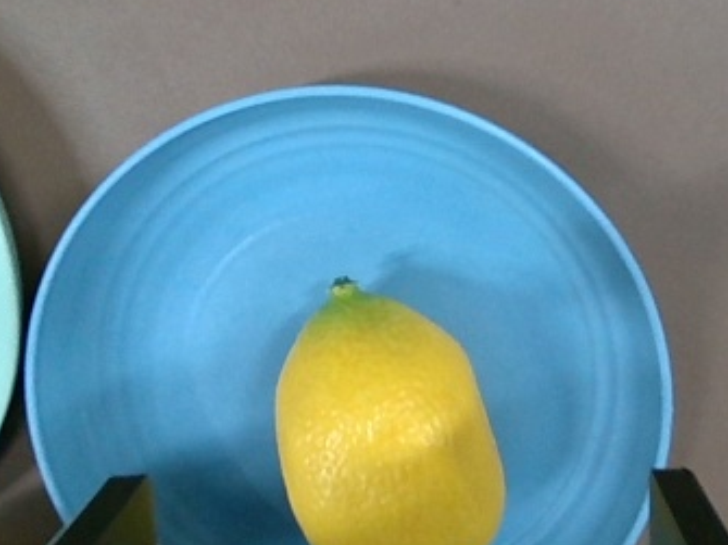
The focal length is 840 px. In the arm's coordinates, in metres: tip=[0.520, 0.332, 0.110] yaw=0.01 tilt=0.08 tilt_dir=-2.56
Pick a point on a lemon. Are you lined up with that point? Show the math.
Lemon: at (392, 441)
Going straight down, the gripper lands at: (435, 352)
Gap right in the image ≈ -0.010 m
Gap up in the image ≈ -0.018 m
Image right, in the arm's axes = (cos(yaw), sin(yaw)) = (cos(0.01), sin(0.01)) = (1.000, 0.010)
Image up, in the arm's axes = (-sin(yaw), cos(yaw)) = (-0.010, 1.000)
Move = gap right × image right + gap up × image up = -0.010 × (1.000, 0.010) + (-0.018) × (-0.010, 1.000) = (-0.010, -0.018) m
New position = tip + move = (0.520, 0.332) + (-0.010, -0.018) = (0.510, 0.314) m
Length of the move = √((-0.010)² + (-0.018)²) = 0.021 m
Lined up (within 0.02 m)? 0.021 ≥ 0.02, so no
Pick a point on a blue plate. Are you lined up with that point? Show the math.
Blue plate: at (174, 307)
Going straight down, the gripper lands at: (435, 352)
Gap right in the image ≈ -0.087 m
Gap up in the image ≈ 0.002 m
Image right, in the arm's axes = (cos(yaw), sin(yaw)) = (cos(0.01), sin(0.01)) = (1.000, 0.010)
Image up, in the arm's axes = (-sin(yaw), cos(yaw)) = (-0.010, 1.000)
Move = gap right × image right + gap up × image up = -0.087 × (1.000, 0.010) + 0.002 × (-0.010, 1.000) = (-0.087, 0.001) m
New position = tip + move = (0.520, 0.332) + (-0.087, 0.001) = (0.433, 0.333) m
Length of the move = √((-0.087)² + 0.001²) = 0.087 m
Lined up (within 0.02 m)? 0.087 ≥ 0.02, so no
